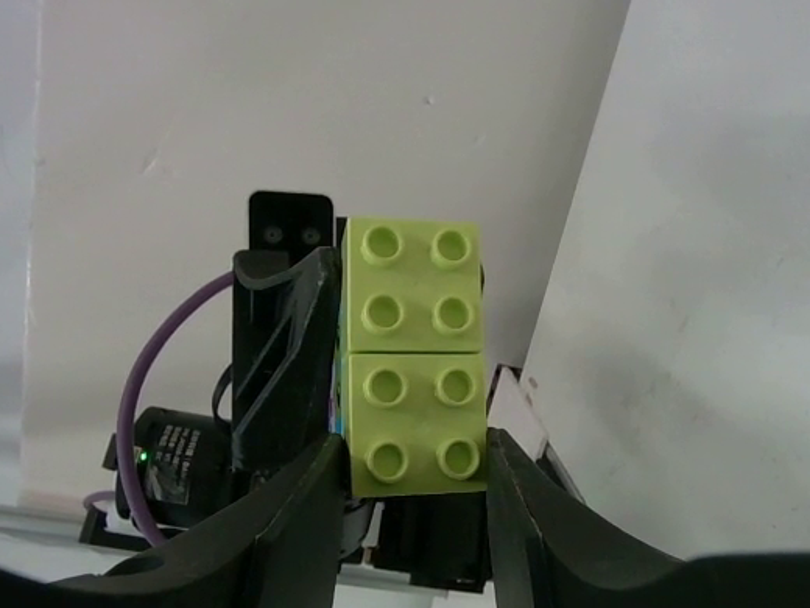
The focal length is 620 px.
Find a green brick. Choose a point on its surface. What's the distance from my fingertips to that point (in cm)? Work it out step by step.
Where the fingertips would meet: at (417, 442), depth ≈ 14.9 cm
Green brick: at (413, 406), depth ≈ 13.9 cm
Ahead = object depth - fingertip depth = 13.9 - 14.9 = -1.0 cm
Right of the fingertips ≈ -0.1 cm
Down from the fingertips ≈ -1.0 cm
Straight-line distance = √(ahead² + right² + down²) = √((-1.0)² + (-0.1)² + (-1.0)²) = 1.4 cm
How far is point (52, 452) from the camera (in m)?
0.722
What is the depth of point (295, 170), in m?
0.657
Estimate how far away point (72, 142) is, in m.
0.604
